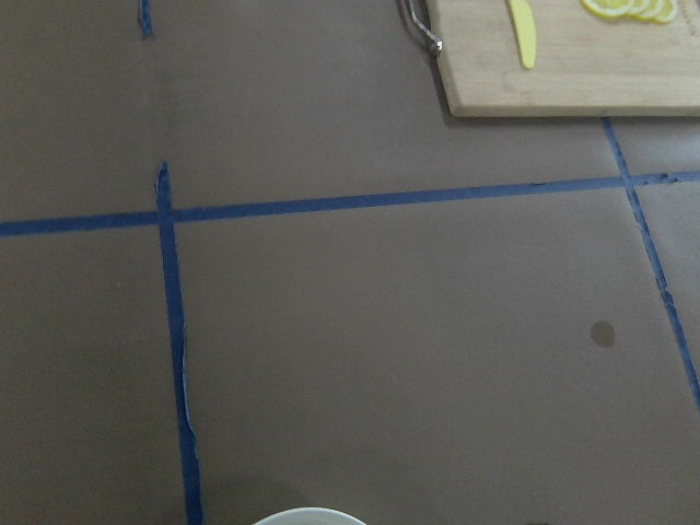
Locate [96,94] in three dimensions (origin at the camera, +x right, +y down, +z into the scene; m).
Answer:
(-0.175, -0.118, 0.350)

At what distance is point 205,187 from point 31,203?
107 mm

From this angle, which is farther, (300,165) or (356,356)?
(300,165)

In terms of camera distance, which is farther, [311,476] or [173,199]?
[173,199]

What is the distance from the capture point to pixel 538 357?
1.284ft

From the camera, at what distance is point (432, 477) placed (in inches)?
13.58

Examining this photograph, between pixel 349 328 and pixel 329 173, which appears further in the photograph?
pixel 329 173

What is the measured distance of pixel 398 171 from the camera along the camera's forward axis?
0.400 metres

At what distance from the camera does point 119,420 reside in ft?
0.995

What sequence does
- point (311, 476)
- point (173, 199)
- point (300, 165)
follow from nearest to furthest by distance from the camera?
1. point (311, 476)
2. point (173, 199)
3. point (300, 165)

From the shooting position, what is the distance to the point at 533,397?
0.381m

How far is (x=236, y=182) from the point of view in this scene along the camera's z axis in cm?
36.1

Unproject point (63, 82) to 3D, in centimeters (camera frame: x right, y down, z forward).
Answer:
(-19.6, -12.5, 34.6)

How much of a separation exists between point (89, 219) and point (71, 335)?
0.075m

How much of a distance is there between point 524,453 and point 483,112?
0.894ft

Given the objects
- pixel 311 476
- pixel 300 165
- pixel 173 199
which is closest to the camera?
pixel 311 476

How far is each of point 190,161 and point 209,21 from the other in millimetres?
120

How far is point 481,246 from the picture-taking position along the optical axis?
1.325 feet

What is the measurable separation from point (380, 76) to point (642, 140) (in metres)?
0.266

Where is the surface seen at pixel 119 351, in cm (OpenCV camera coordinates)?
(-14.2, 5.3, 31.3)

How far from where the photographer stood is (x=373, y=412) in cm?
34.6

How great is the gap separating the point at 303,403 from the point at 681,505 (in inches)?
12.12

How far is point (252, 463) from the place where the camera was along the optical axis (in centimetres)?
31.7
